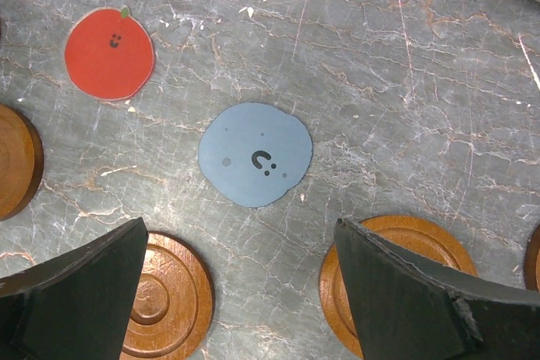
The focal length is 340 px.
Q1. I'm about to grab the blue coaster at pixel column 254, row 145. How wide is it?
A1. ~3.3 in

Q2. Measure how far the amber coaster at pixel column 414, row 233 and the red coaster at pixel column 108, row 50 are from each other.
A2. ~11.4 in

